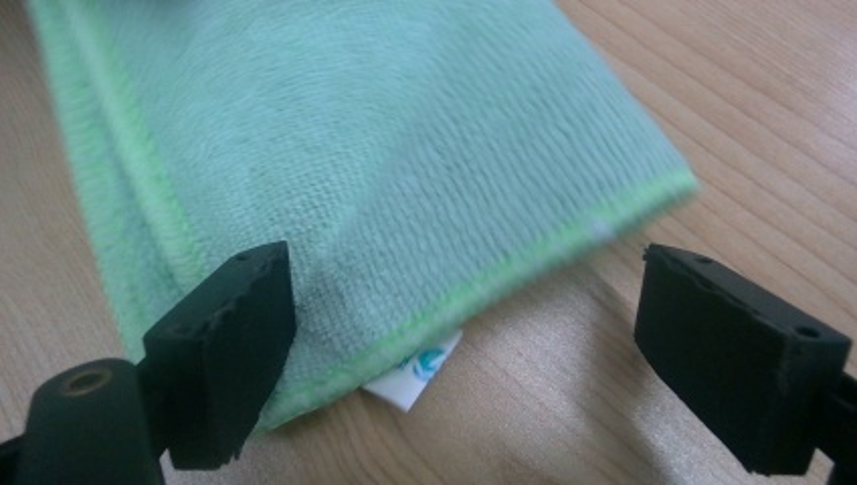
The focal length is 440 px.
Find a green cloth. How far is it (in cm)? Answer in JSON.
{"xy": [411, 136], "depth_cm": 10.4}
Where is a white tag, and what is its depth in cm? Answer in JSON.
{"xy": [401, 386], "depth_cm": 9.5}
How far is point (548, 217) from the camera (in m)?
0.09
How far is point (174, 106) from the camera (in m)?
0.12
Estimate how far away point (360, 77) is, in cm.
11.2
